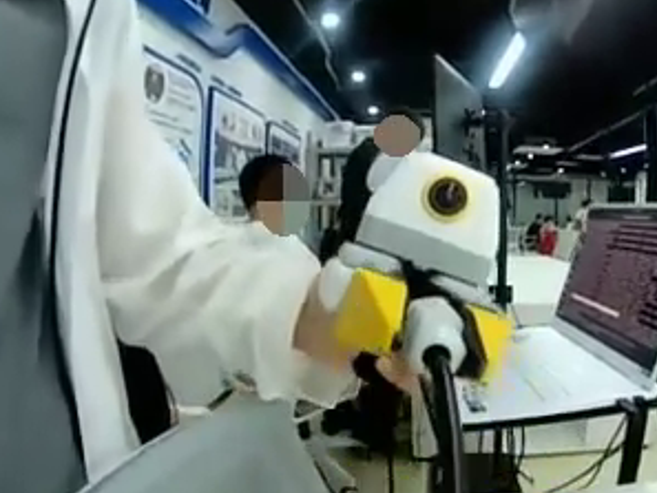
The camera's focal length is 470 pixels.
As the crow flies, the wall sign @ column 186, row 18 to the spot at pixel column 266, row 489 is 2.46 m.
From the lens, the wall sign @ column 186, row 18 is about 2.22 m away.
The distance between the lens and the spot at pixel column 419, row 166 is 0.23 m.
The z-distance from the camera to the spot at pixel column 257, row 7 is 3.16 m.
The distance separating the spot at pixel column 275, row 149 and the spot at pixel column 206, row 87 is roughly 1.15 m.
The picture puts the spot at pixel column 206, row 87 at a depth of 2.56 m.
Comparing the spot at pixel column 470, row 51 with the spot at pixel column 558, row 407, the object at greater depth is the spot at pixel column 470, row 51.
